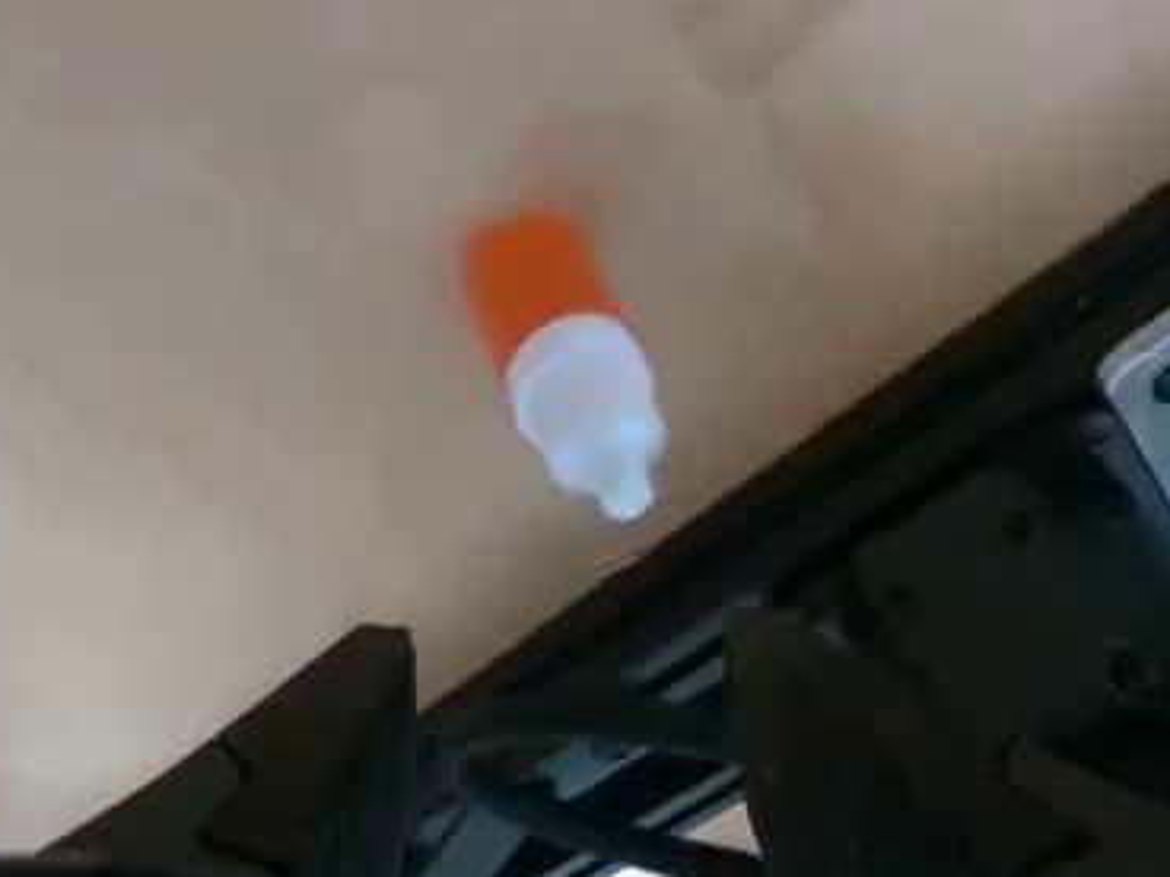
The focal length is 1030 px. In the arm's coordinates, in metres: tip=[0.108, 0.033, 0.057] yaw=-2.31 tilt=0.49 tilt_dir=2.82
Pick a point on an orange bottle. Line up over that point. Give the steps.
Orange bottle: pixel (557, 357)
Spot straight below the gripper: (489, 389)
Offset right in the picture ≈ 0.008 m
Offset up in the picture ≈ 0.009 m
Picture right, in the arm's axes = (cos(yaw), sin(yaw)) = (cos(-2.31), sin(-2.31)) = (-0.674, -0.739)
Picture up, in the arm's axes = (-sin(yaw), cos(yaw)) = (0.739, -0.674)
Move = offset right × picture right + offset up × picture up = 0.008 × (-0.674, -0.739) + 0.009 × (0.739, -0.674) = (0.001, -0.012) m
New position = tip + move = (0.108, 0.033) + (0.001, -0.012) = (0.109, 0.021) m
Length of the move = √(0.001² + (-0.012)²) = 0.012 m
Lined up already (within 0.02 m)? 0.012 < 0.02, so yes
